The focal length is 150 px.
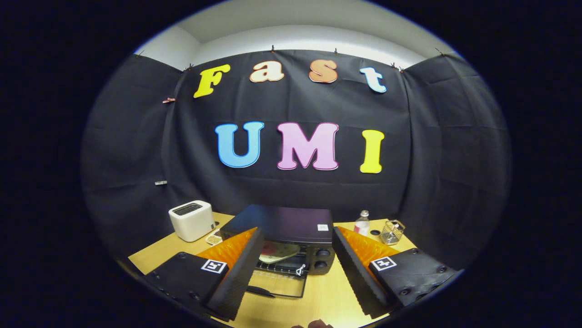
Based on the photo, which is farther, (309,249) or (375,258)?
(309,249)

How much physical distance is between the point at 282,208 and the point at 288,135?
0.49 metres

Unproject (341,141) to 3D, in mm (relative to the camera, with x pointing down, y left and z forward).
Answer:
(-191, -273, 835)

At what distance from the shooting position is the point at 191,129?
2.585 feet

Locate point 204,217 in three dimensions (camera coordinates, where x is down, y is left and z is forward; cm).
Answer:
(24.8, 41.8, 56.4)

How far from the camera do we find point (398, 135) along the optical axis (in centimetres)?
82.1

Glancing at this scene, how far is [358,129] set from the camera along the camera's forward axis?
82.6 centimetres

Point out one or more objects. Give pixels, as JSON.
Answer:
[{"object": "wooden table", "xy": [328, 296]}]

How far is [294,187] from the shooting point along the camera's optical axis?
86.3 centimetres

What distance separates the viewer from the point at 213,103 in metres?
0.80

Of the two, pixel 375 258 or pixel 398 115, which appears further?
pixel 398 115

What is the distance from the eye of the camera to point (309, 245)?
32.0 cm

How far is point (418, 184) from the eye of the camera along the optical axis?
76.5 cm

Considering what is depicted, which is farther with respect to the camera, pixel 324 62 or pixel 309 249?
pixel 324 62

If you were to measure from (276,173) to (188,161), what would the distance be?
2.010 ft

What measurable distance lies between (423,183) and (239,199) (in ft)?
4.05

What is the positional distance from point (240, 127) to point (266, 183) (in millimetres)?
420

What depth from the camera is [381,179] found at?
0.85 metres
